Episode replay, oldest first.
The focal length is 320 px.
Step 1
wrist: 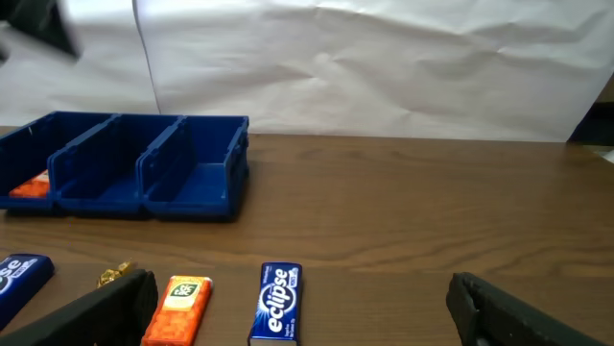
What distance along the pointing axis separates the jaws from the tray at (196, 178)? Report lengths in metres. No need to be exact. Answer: 0.33 meters
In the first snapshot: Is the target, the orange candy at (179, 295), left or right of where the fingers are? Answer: Left
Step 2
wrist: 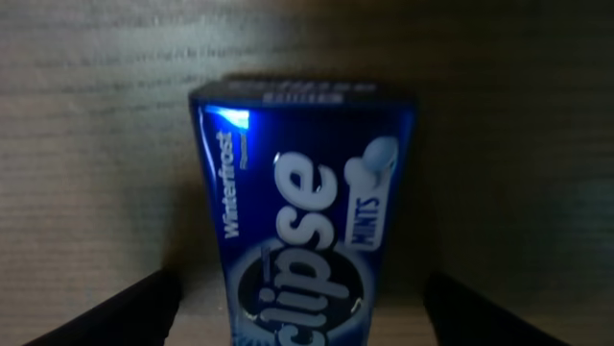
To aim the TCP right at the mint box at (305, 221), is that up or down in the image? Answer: Up
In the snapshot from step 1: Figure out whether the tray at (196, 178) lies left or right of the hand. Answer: Left
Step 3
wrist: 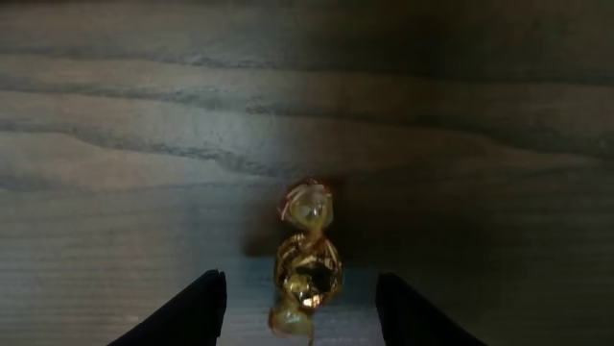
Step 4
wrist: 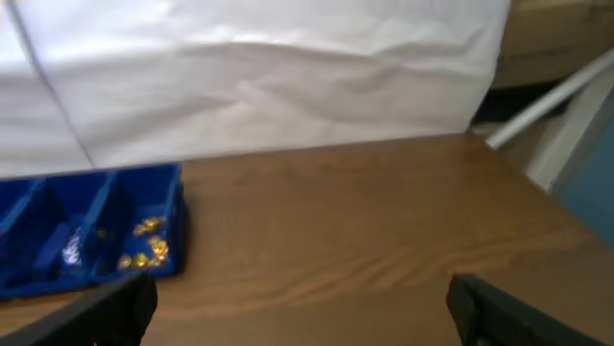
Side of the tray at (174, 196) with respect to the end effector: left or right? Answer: Left
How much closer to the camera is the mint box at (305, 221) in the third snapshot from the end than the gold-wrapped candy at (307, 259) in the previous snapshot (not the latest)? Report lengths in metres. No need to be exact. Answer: 0.04 meters
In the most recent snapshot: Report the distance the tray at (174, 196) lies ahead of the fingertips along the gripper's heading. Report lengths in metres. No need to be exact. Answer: 0.29 meters
